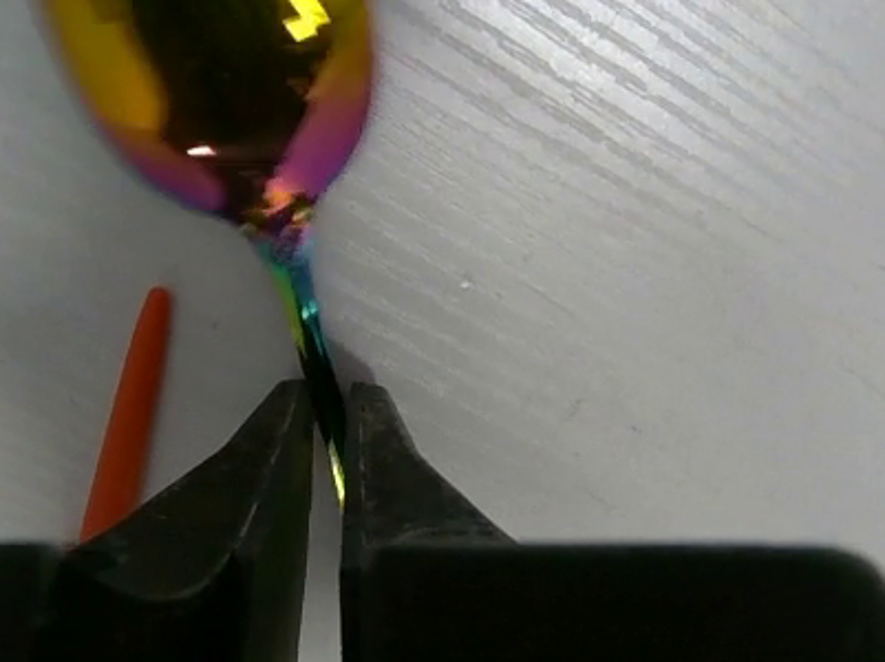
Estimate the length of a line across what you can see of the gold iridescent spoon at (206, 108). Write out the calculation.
Actual size ≈ 3.8 cm
Opposite edges: (111, 142), (373, 50)
Size in pixels = sqrt((373 - 111)^2 + (142 - 50)^2) = 278 px
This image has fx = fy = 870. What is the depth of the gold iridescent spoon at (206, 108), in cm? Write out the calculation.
Depth = focal length * actual size / size in pixels = 870 * 3.8 / 278 = 11.9 cm
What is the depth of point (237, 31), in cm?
11.2
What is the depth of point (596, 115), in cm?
13.5
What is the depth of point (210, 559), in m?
0.075
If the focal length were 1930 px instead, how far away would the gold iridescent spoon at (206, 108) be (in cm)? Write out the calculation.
Depth = focal length * actual size / size in pixels = 1930 * 3.8 / 278 = 26.4 cm
